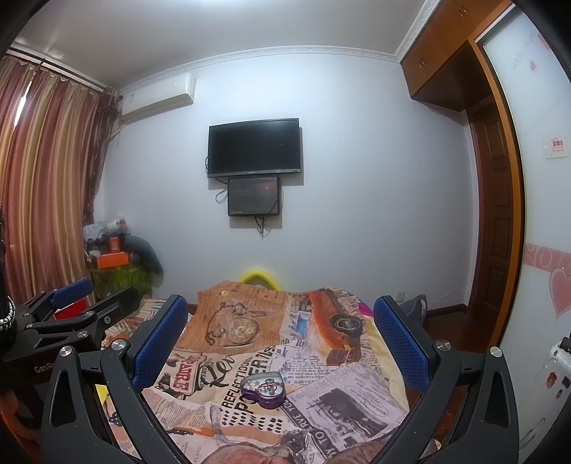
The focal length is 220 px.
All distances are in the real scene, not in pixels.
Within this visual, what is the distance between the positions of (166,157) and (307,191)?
1.289 m

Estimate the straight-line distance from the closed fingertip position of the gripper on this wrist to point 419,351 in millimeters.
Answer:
85

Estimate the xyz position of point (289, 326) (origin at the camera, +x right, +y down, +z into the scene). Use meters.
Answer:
(0.047, 0.346, 0.799)

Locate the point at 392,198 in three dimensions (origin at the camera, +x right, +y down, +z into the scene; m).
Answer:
(0.912, -0.300, 1.579)

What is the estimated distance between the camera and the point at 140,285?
1625 mm

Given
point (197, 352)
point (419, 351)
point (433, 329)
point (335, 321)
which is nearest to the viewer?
point (419, 351)

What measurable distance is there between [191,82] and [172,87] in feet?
0.599

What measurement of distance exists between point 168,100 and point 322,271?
2042 millimetres

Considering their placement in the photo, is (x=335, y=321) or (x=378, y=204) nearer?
(x=335, y=321)

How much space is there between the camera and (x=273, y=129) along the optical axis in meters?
1.549

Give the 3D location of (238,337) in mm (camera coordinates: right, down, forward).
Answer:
(-148, 385, 770)

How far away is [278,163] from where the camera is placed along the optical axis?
1.572 m

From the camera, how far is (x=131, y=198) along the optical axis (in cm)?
177.9

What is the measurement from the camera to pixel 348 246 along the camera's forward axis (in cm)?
165.4

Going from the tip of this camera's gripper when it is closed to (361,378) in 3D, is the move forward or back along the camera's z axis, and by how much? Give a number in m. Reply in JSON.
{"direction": "forward", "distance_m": 0.296}

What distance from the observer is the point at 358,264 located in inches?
65.51

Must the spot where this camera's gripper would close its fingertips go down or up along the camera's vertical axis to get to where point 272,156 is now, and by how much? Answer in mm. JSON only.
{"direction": "up", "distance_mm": 630}

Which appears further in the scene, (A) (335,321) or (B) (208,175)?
(B) (208,175)

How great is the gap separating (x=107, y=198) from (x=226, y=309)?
1.975 m

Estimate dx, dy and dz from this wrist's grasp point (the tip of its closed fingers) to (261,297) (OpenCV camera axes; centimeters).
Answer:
(-7.9, 25.7, 88.9)

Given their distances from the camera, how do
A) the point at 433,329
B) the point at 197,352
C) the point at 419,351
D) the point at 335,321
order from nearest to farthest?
the point at 419,351
the point at 197,352
the point at 335,321
the point at 433,329

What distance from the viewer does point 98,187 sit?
5.680 feet

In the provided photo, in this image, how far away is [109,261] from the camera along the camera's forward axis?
1.327 meters

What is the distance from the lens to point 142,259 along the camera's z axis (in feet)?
5.331

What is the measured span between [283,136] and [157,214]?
1.273 metres

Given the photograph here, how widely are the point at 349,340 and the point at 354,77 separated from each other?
1.986 meters

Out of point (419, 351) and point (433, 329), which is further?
point (433, 329)
